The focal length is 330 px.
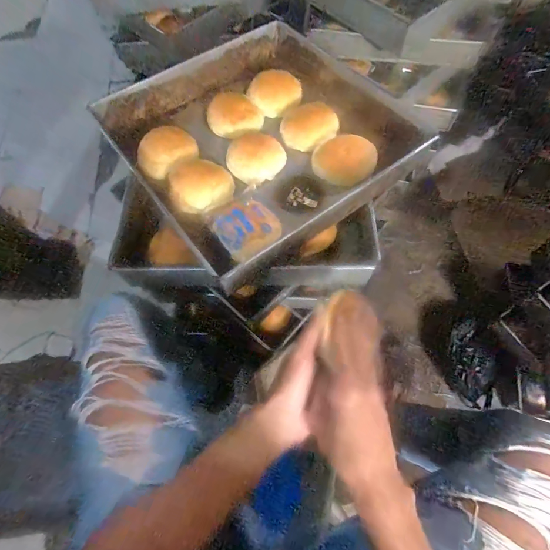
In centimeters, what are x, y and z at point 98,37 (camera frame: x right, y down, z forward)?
(-92.0, -123.5, 171.4)

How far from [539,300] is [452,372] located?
0.866 feet

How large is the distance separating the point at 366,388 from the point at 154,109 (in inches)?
23.86

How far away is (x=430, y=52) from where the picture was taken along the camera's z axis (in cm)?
74.0

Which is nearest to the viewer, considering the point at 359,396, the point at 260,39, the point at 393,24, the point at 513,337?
the point at 359,396

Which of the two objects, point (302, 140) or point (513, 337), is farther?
point (513, 337)

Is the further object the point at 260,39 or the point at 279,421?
the point at 260,39

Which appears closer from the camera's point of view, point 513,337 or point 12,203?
point 513,337

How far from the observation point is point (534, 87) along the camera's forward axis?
40.74 inches

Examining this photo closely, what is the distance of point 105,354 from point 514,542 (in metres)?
0.510

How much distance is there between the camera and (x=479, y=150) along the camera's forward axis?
1169 mm

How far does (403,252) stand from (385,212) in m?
0.156

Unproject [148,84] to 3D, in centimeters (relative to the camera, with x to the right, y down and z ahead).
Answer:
(-22.4, -33.7, 58.3)

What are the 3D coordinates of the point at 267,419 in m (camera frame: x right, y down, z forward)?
(-0.007, 0.138, 0.313)

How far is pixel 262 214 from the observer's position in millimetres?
472

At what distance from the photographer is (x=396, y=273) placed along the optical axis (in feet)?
3.322

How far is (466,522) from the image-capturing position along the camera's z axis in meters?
0.362

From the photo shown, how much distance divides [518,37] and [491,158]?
1.185 ft

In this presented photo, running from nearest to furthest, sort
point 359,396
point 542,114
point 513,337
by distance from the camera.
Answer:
point 359,396, point 513,337, point 542,114

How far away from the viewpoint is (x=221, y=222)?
49.3 centimetres

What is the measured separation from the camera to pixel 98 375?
16.50 inches

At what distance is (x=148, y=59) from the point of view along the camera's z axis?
97.0 cm

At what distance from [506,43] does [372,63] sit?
619 mm
